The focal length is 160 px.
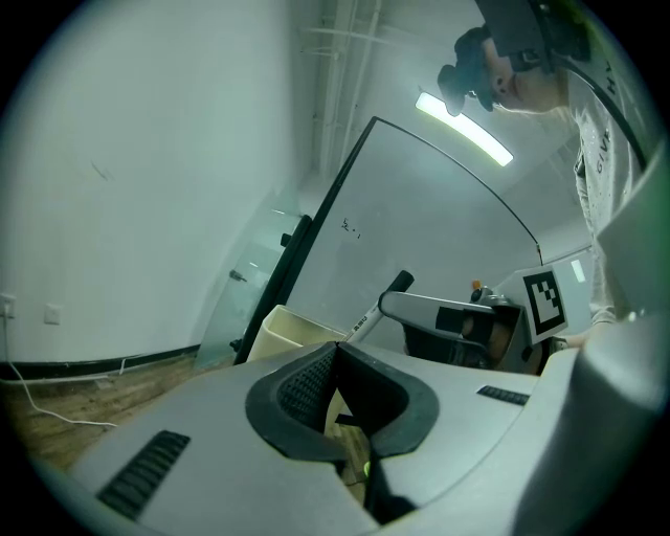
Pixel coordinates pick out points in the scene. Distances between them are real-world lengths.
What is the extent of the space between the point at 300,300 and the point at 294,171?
8.523 ft

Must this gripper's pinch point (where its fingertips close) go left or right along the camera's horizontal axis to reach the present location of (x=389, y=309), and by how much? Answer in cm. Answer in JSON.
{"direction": "right", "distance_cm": 4.8}

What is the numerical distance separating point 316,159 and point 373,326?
10.580ft

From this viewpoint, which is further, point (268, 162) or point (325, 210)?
point (268, 162)

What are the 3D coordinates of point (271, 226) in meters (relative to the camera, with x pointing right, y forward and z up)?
(-0.965, 2.258, 0.614)

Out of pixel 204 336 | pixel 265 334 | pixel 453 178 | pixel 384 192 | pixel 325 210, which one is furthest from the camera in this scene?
pixel 204 336

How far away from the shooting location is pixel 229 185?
1219mm

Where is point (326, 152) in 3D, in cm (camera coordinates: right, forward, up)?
(-15.5, 230.5, 192.8)

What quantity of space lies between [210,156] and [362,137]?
1.209 meters

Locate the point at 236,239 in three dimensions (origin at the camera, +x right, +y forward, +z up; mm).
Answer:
(-1133, 1618, 319)

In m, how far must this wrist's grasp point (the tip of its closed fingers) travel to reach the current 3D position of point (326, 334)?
0.110

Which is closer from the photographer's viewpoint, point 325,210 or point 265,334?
point 265,334

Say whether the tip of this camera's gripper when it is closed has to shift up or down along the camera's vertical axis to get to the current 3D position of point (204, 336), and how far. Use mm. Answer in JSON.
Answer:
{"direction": "down", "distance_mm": 800}

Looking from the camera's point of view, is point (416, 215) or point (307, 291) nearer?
point (307, 291)

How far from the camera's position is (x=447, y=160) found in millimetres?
503

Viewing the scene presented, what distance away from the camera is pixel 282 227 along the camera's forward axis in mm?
2520

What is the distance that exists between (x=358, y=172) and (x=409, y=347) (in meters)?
0.401

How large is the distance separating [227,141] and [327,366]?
1.640 m

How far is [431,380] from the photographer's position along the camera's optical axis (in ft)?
0.175

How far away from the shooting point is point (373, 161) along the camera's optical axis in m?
0.396

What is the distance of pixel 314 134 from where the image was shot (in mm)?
2175

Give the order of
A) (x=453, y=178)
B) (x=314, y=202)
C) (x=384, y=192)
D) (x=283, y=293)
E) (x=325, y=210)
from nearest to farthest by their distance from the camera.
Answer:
(x=283, y=293) < (x=325, y=210) < (x=384, y=192) < (x=453, y=178) < (x=314, y=202)

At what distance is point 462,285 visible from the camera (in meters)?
0.345

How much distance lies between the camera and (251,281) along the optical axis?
2.081m

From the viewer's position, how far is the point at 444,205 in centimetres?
40.8

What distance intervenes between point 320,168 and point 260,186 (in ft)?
4.863

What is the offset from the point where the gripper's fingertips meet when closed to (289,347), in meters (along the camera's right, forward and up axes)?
(-0.055, 0.038, -0.028)
